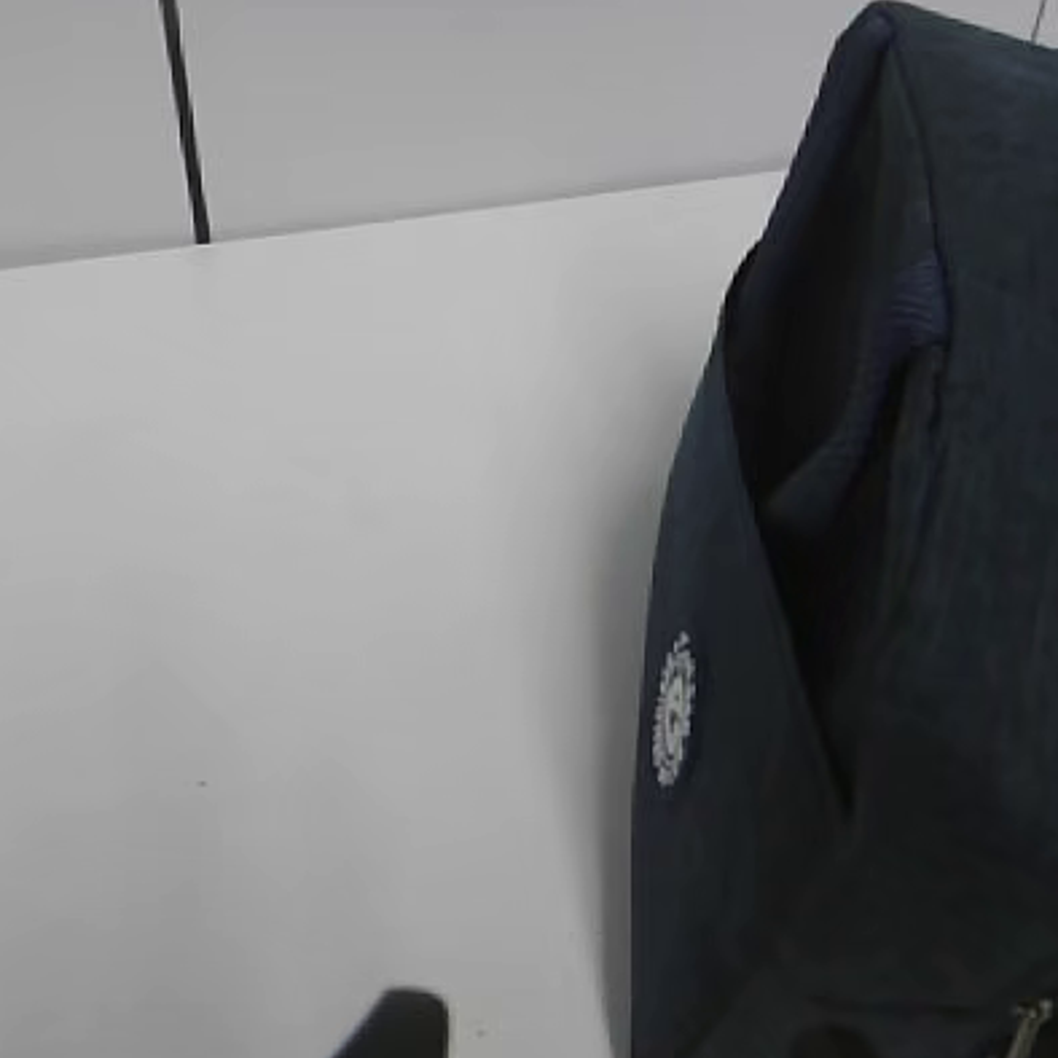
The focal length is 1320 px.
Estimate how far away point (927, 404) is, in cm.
21.6
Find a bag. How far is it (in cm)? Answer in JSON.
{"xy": [930, 828], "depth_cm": 20.7}
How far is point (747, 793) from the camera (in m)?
0.26
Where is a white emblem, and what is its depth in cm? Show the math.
Pixel: (675, 704)
Opposite edges: (665, 788), (682, 636)
Size in pixels = √((682 − 665)² + (788 − 636)²) = 153 px
Real size ≈ 3.4 cm
Depth = focal length × real size / size in pixels = 1320 × 3.4 / 153 = 29.3 cm
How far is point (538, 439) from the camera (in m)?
0.47
